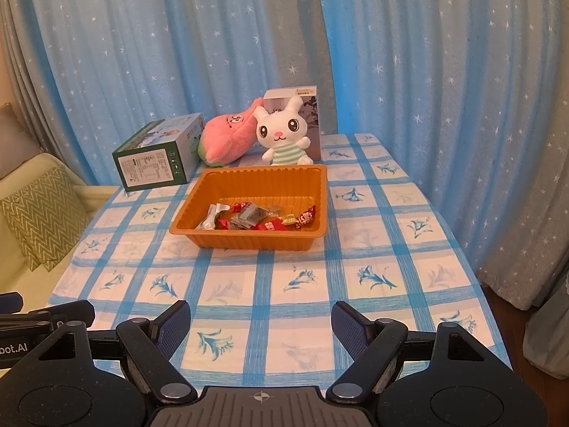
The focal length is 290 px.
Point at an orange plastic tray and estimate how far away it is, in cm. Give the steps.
Pixel: (322, 196)
Endpoints: (179, 208), (327, 208)
Span in pixels = 327 - 179 = 148 px
Actual span: about 28.1 cm
Distance = focal length * actual span / span in pixels = 290 * 28.1 / 148 = 55.1 cm
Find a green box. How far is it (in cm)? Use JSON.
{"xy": [155, 155], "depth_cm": 72.4}
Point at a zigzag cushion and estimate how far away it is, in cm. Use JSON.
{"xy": [44, 220], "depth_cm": 109.6}
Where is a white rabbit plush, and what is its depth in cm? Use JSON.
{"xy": [285, 135], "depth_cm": 65.5}
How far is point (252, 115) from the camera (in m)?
0.731
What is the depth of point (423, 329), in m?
0.352
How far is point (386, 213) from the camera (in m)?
0.555
